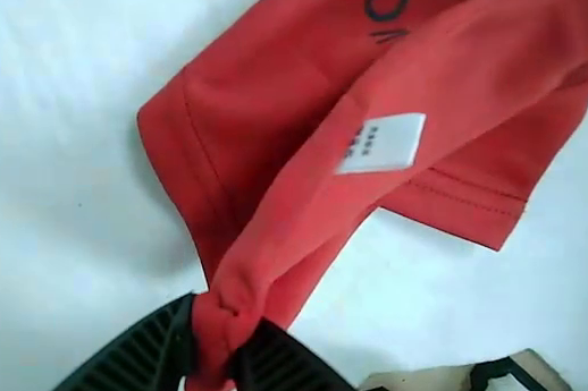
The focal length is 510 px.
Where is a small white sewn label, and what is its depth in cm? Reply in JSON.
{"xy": [385, 145], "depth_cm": 13.4}
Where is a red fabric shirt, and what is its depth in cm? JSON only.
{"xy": [249, 132], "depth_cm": 14.7}
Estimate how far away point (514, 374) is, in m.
0.220
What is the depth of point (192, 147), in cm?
15.1
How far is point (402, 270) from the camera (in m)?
0.195
